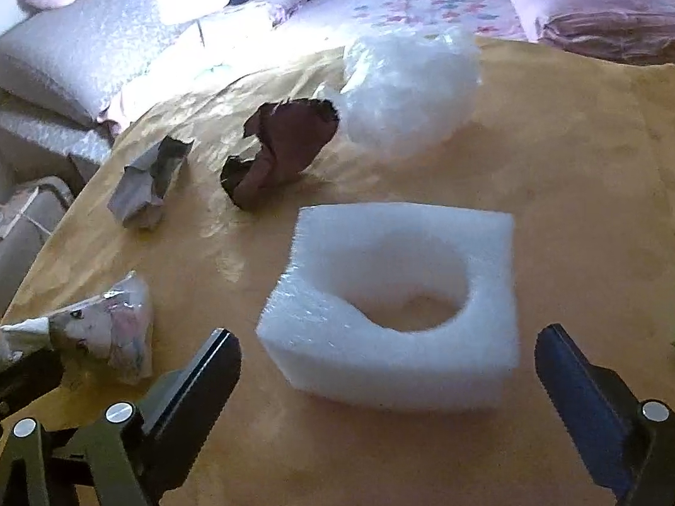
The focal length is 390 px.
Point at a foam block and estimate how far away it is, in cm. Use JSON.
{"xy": [358, 255], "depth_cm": 12.8}
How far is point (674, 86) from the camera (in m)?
0.266
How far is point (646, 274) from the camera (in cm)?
15.0
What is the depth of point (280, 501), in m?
0.106
